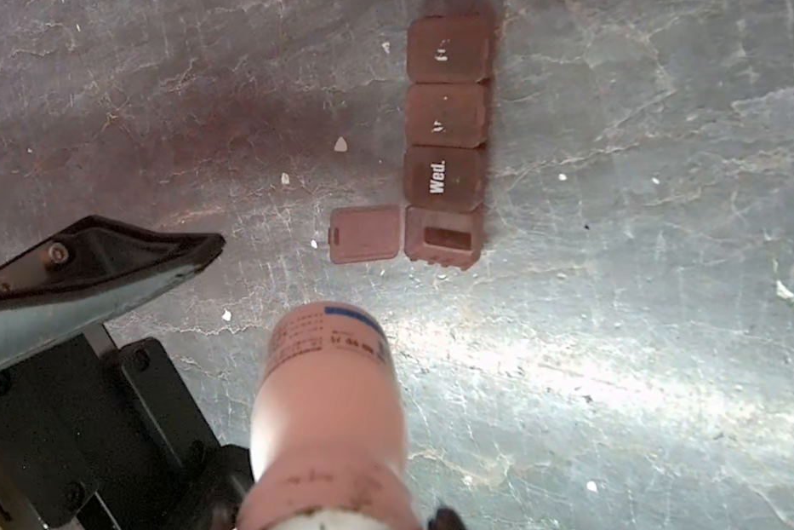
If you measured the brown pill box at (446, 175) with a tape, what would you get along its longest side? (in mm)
41
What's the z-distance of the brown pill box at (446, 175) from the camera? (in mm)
284
